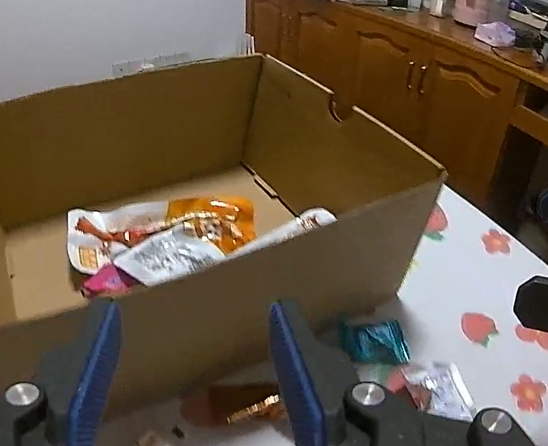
### How much is the distance from the spot at (90, 18) to the spot at (353, 348) (centimetres)? Leave out the unit.
199.8

### Is the spot at (142, 241) further back in the scene than the spot at (140, 340)? Answer yes or no.
Yes

### Is the separation between the spot at (448, 211) and the camera under 70 cm? Answer yes or no.
Yes

### How far does the spot at (90, 18) lie from the point of view of this shot (centimetres)? Leave out the unit.
175.3

### What is the distance between the camera and the spot at (502, 406) (centimetres)? Leave out the unit.
27.4

### Which of the spot at (173, 44) and the spot at (353, 348) is the camera farther from?
spot at (173, 44)

### how far is the spot at (142, 241) from the spot at (502, 406) in real life
[centimetres] Leave out the unit.
31.1

